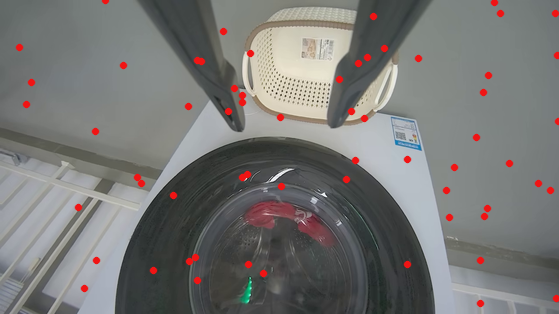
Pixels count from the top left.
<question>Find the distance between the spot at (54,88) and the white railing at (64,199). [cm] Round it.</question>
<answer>81 centimeters</answer>
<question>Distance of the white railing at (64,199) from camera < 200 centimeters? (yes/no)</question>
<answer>yes</answer>
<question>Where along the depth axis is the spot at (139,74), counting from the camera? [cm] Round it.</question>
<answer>70 centimeters</answer>
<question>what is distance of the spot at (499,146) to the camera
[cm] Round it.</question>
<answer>60 centimeters</answer>
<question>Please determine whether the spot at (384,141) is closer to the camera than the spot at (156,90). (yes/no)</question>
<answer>yes</answer>
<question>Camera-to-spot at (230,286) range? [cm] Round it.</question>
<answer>39 centimeters</answer>
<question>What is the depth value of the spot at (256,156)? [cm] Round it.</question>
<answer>43 centimeters</answer>
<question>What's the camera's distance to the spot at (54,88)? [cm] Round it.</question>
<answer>85 centimeters</answer>
